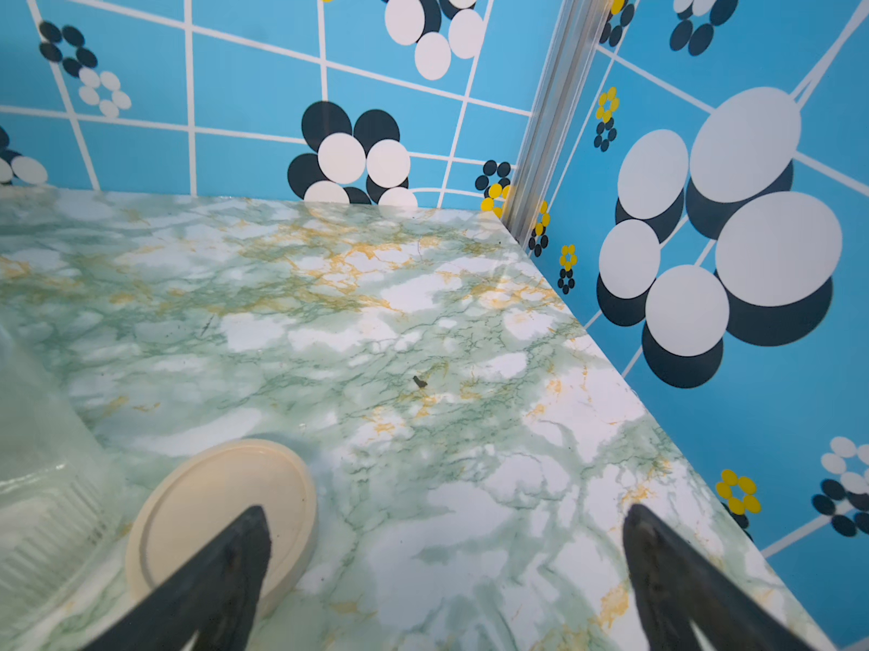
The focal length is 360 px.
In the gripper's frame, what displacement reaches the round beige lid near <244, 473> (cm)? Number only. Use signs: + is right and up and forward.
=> [-10.4, -6.9, 7.6]
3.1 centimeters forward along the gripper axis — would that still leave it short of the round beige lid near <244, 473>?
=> yes
